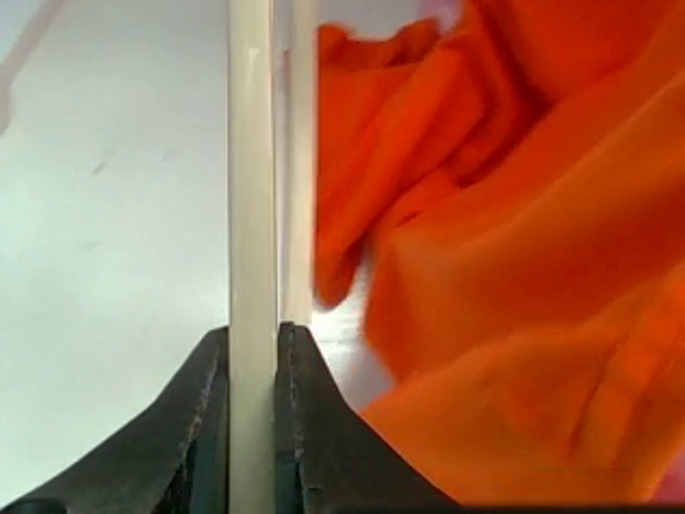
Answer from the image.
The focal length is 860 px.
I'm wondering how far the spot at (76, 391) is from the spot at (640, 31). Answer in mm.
Best guess: 362mm.
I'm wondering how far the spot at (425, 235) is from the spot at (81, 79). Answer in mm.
Best guess: 290mm.
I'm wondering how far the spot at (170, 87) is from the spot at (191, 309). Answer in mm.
Best guess: 151mm.
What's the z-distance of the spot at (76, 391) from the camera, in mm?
496mm, roughly.
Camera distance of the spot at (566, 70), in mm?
Looks like 447mm.
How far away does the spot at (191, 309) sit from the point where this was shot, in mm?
The depth is 515mm.
